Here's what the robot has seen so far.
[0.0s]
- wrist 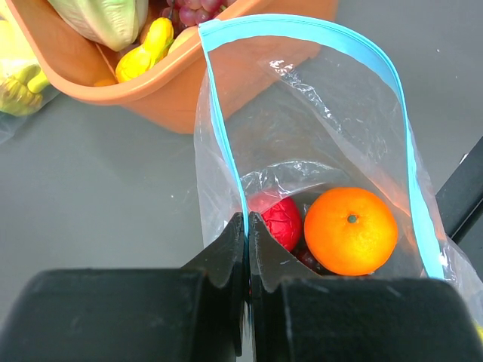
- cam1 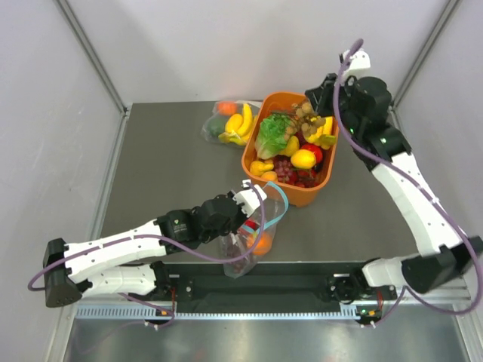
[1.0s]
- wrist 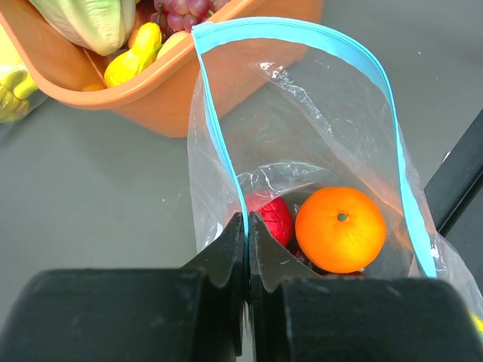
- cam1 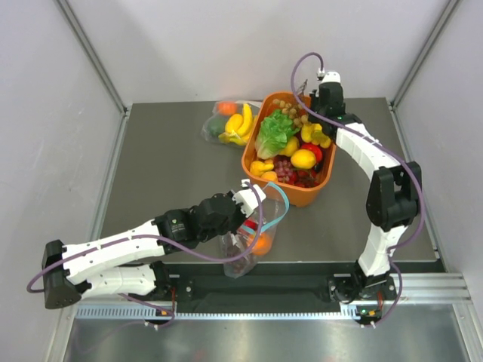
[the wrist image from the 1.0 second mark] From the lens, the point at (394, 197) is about 11.8 inches away.
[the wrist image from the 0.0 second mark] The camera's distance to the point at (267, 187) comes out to 11.4 inches.
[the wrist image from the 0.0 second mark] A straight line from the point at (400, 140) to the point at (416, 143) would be 0.7 inches long.
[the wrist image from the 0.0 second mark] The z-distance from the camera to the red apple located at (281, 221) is 10.4 inches.
